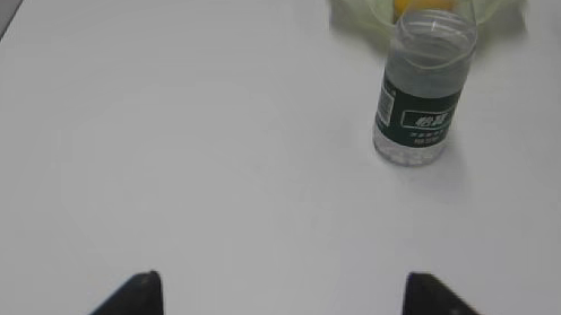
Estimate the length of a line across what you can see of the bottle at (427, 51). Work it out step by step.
True size ≈ 5.3 cm
Edge pixels: (392, 42), (469, 63)
Size in pixels = √((469 - 392)² + (63 - 42)²) = 80 px
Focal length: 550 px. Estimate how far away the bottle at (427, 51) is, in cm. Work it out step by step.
Distance = focal length · true size / size in pixels = 550 · 5.3 / 80 = 36.4 cm
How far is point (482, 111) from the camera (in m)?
0.488
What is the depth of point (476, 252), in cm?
39.3
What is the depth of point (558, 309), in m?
0.363
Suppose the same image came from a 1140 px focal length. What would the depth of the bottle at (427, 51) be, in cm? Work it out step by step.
Distance = focal length · true size / size in pixels = 1140 · 5.3 / 80 = 75.5 cm
